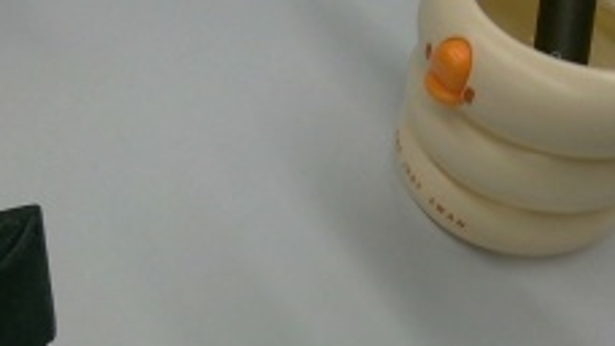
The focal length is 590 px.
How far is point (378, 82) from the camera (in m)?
0.304
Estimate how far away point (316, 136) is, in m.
0.285
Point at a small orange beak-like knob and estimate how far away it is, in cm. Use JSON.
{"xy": [449, 68], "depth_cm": 18.5}
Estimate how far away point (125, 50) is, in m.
0.324
